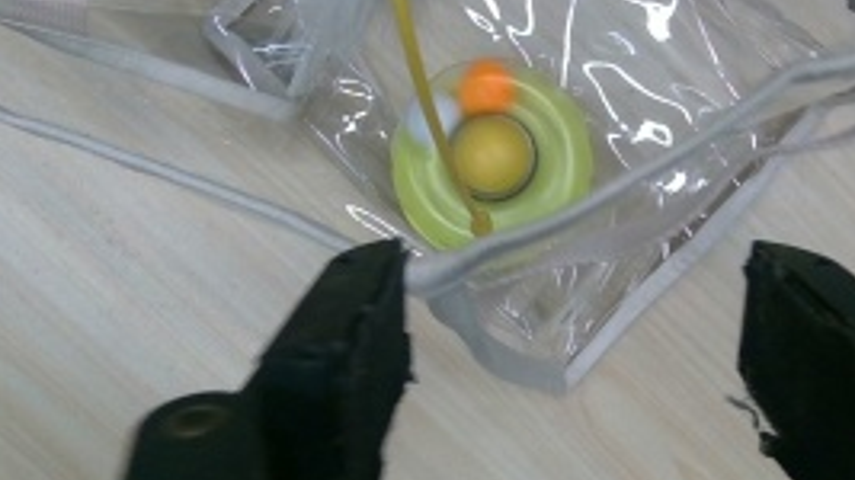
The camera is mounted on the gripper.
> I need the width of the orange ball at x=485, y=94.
About 2.3 cm, judging by the image.
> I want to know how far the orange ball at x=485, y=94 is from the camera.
The orange ball at x=485, y=94 sits about 29.4 cm away.
